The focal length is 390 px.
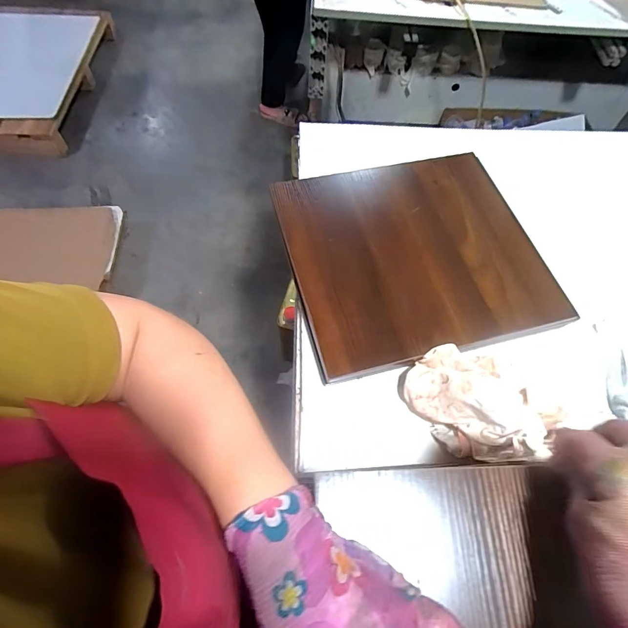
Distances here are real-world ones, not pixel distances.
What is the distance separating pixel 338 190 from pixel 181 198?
64.63 inches

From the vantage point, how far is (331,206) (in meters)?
0.64

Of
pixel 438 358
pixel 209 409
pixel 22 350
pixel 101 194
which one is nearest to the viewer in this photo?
pixel 22 350

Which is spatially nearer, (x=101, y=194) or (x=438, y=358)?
(x=438, y=358)

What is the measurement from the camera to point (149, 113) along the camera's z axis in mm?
2455

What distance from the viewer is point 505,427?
0.44 metres

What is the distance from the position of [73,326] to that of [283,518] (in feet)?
0.59

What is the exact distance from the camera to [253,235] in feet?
6.28

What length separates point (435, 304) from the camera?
0.56 meters

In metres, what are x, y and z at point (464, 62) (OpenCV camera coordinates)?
(0.602, -1.009, 1.553)

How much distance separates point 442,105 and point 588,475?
178.4 cm

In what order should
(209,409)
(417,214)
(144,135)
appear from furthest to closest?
(144,135)
(417,214)
(209,409)

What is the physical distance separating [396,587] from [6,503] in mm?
217

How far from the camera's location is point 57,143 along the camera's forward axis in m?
2.16

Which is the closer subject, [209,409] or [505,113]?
[209,409]

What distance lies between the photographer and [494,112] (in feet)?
5.48

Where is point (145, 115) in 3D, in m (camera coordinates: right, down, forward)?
(-1.069, -1.261, 2.461)

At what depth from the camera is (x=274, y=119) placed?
241.4 centimetres

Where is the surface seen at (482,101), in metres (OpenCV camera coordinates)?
(0.704, -0.888, 1.618)

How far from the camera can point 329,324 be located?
0.54 m

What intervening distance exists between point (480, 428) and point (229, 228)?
1721mm

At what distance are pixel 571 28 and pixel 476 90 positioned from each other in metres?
0.54

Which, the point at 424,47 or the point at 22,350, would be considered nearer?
the point at 22,350
